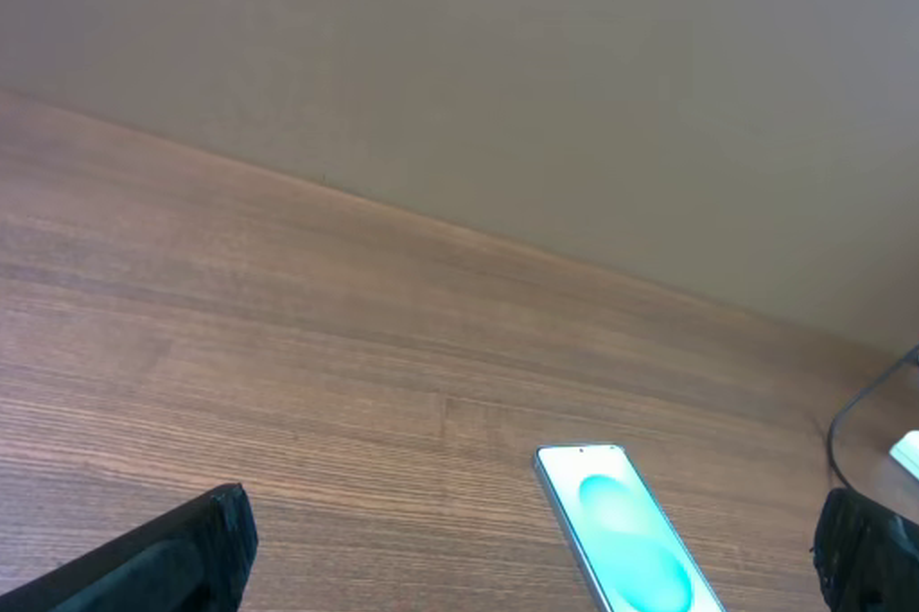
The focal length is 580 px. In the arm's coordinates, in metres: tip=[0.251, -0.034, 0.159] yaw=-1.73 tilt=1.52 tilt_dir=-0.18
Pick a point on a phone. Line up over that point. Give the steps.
Phone: at (654, 594)
Spot straight below the gripper: below the picture
Error right in the picture ~ 0.131 m
Error up in the picture ~ 0.127 m
Picture right, in the arm's axes = (cos(yaw), sin(yaw)) = (cos(-1.73), sin(-1.73)) = (-0.159, -0.987)
Picture up, in the arm's axes = (-sin(yaw), cos(yaw)) = (0.987, -0.159)
Move = error right * picture right + error up * picture up = 0.131 * (-0.159, -0.987) + 0.127 * (0.987, -0.159) = (0.105, -0.149) m
New position = tip + move = (0.251, -0.034) + (0.105, -0.149) = (0.356, -0.183) m
Distance to move = sqrt(0.105**2 + (-0.149)**2) = 0.182 m
Already lined up (within 0.02 m)? 0.182 >= 0.02, so no
